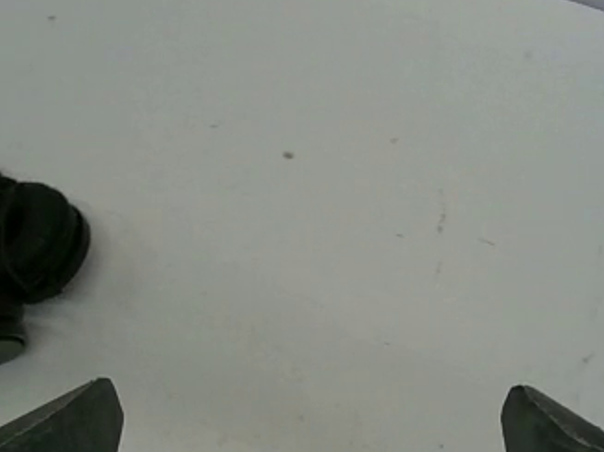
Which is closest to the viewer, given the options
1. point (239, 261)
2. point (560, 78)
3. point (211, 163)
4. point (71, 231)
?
point (71, 231)

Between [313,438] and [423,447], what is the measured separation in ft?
0.209

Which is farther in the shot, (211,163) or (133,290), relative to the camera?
(211,163)

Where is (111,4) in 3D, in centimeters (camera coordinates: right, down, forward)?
(-13.9, -16.0, 56.1)

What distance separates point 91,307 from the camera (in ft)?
1.446

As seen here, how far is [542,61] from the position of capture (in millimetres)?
540

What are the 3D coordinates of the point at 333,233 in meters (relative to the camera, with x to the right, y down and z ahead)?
(0.020, 0.005, 0.467)

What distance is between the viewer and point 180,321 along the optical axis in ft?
1.431

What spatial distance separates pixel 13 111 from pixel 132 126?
8.1 cm

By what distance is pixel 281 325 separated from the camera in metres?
0.435

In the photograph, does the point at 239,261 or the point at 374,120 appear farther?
the point at 374,120

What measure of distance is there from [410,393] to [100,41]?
334 mm

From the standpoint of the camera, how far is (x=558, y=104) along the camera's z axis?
0.522 metres

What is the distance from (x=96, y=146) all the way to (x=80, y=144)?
1.1 cm

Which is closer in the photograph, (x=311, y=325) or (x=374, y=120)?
(x=311, y=325)

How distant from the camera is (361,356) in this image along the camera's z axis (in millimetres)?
426

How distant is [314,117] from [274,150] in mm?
39

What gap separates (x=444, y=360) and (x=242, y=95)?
0.233 meters

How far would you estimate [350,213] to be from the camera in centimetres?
47.5

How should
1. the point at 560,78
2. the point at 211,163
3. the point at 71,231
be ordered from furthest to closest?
the point at 560,78
the point at 211,163
the point at 71,231

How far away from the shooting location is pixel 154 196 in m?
0.480

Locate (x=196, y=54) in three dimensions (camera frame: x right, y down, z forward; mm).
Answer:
(-74, -121, 539)

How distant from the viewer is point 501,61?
0.540 m
